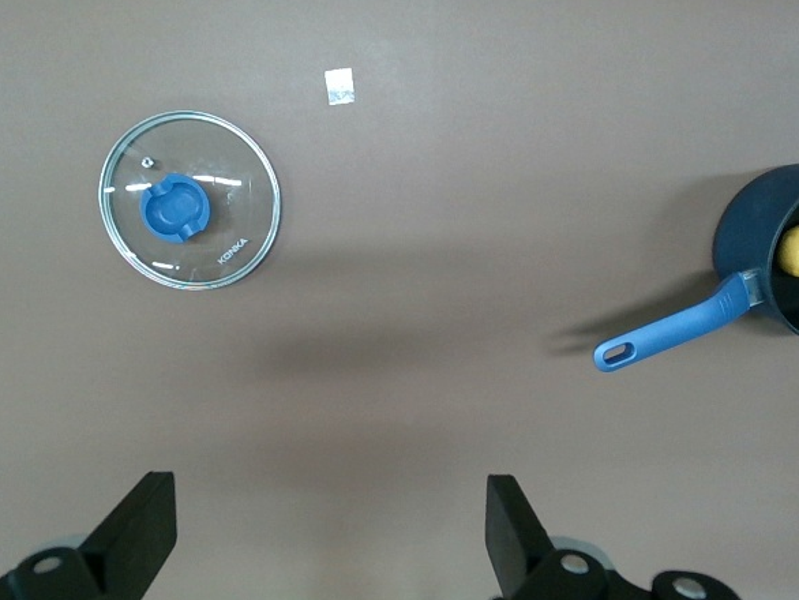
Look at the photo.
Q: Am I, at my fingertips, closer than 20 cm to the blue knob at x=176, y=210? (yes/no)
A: no
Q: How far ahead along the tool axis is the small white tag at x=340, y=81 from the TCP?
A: 34.8 cm
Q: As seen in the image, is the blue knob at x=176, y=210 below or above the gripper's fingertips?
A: above
